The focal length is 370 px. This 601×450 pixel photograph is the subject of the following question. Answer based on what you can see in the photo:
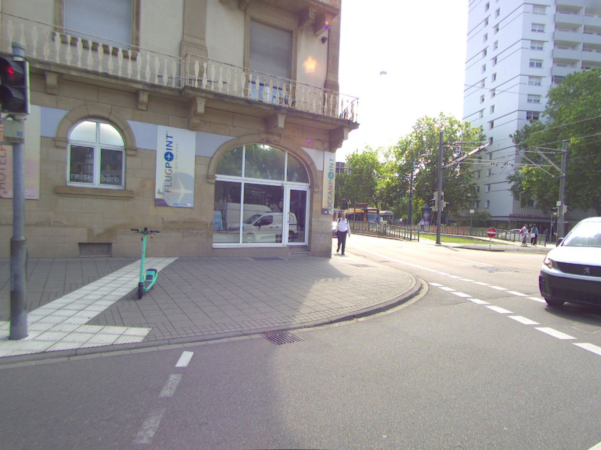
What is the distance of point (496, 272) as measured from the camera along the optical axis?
39.6 ft

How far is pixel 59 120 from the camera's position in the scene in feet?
30.1

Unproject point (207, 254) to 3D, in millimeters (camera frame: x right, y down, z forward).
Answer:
(-2881, 856, 11337)

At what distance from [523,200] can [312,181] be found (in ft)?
201

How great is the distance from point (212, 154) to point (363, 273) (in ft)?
18.6

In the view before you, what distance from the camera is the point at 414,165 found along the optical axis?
233 feet

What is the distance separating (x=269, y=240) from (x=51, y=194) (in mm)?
6415

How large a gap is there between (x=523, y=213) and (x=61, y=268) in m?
66.9

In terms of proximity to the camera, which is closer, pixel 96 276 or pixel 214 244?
pixel 96 276

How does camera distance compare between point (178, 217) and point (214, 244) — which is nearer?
point (178, 217)

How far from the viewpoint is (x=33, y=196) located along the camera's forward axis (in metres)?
8.96

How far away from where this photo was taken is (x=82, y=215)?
31.2 ft

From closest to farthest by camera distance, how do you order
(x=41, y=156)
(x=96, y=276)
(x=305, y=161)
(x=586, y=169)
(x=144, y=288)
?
1. (x=144, y=288)
2. (x=96, y=276)
3. (x=41, y=156)
4. (x=305, y=161)
5. (x=586, y=169)

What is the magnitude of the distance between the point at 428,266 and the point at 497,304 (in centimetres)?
616

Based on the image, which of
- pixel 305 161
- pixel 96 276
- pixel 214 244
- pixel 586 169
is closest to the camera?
pixel 96 276

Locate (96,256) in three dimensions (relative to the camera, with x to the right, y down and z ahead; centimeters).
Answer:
(-531, 79, 952)

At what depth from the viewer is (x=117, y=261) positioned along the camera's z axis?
9116 millimetres

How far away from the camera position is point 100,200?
974cm

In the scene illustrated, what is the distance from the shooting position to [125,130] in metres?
9.98

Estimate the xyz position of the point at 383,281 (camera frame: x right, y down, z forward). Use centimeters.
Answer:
(197, 129, 883)

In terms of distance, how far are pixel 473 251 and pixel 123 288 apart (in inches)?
695

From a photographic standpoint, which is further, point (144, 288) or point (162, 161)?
point (162, 161)

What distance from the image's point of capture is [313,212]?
13384mm
